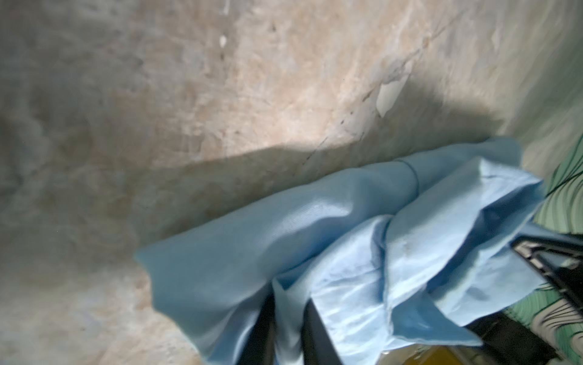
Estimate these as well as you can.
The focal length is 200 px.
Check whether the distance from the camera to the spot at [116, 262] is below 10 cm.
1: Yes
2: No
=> 1
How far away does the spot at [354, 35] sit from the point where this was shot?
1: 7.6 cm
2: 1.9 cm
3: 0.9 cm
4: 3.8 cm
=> 1
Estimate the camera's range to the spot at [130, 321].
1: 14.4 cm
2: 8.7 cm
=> 2
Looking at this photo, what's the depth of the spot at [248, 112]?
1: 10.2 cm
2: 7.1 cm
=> 2
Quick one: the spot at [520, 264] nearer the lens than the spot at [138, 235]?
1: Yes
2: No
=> 2
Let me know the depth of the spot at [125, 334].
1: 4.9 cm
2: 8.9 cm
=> 2
